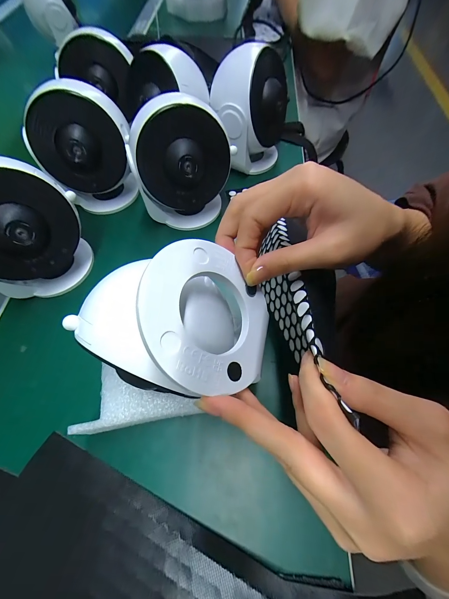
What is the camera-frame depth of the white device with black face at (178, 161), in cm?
28.0
